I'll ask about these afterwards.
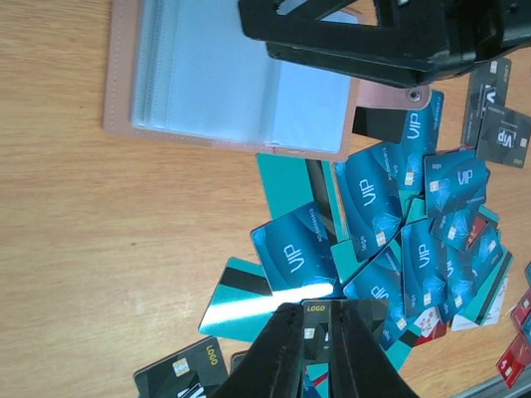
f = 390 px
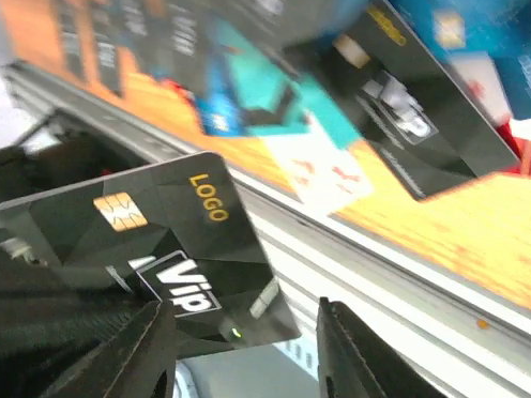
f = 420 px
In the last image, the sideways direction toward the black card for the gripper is left.
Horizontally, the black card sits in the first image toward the left.
